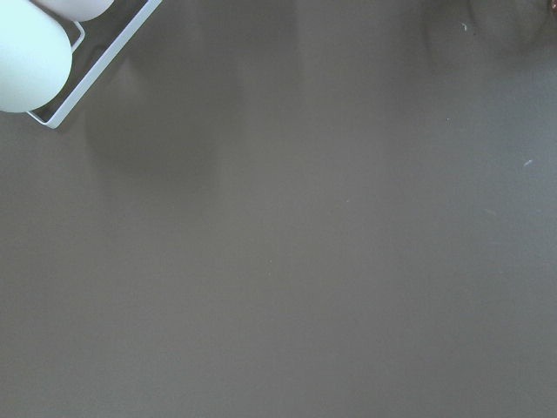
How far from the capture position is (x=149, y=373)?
0.356 meters

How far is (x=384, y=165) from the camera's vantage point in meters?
0.379

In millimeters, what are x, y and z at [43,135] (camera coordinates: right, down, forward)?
(-217, -70, 373)

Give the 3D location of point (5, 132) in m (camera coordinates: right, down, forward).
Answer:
(-0.253, -0.073, 0.373)

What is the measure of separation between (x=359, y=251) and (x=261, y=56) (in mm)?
206

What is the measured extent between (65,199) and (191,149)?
0.402 feet

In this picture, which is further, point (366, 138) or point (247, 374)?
point (366, 138)

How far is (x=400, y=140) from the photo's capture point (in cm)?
38.2

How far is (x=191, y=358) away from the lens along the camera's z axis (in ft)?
1.175

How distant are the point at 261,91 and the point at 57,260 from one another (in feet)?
0.796

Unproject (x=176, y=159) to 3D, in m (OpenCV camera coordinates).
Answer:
(-0.095, -0.048, 0.375)

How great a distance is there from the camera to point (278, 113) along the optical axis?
38.1 cm

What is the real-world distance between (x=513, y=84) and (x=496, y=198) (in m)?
0.114

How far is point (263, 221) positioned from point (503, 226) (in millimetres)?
223

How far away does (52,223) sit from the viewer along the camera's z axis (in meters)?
0.367

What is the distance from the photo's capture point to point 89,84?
37.5 centimetres

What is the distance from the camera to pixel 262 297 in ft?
1.195

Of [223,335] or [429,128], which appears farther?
[429,128]

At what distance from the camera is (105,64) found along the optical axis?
37.6 cm
